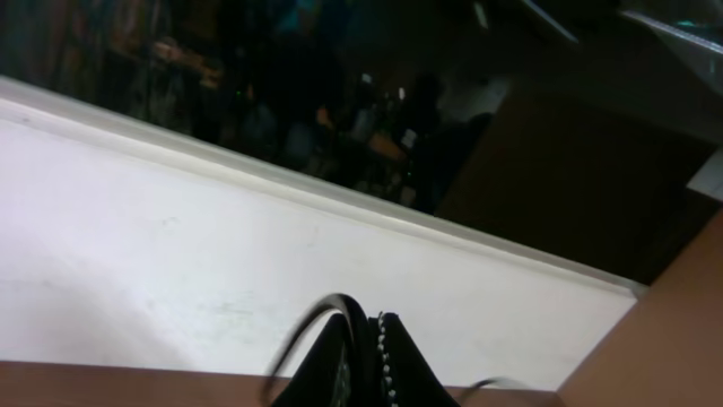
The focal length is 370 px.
Q: The surface at (205, 174) and the surface at (1, 74): distance?
A: 25.9 cm
Q: what is distance of the surface at (1, 74) to the camera
A: 43.2 cm
Q: What is the Euclidean distance between the surface at (45, 164) and the surface at (240, 75)?
A: 24.8 cm
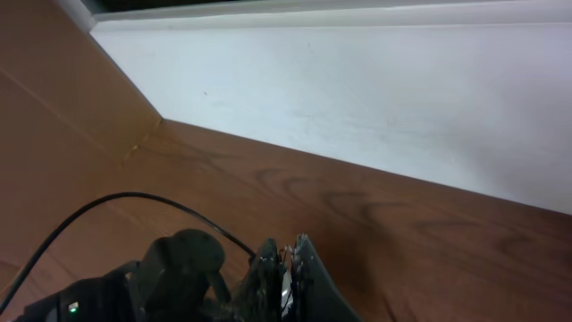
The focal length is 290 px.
Q: The surface at (571, 162) and the surface at (163, 32): distance?
A: 78.4 cm
Q: what is distance of the surface at (219, 166) to the camera
A: 84.1 cm
Q: What is the Euclidean distance between the surface at (238, 109) and the surface at (161, 64)?
A: 24.2 cm
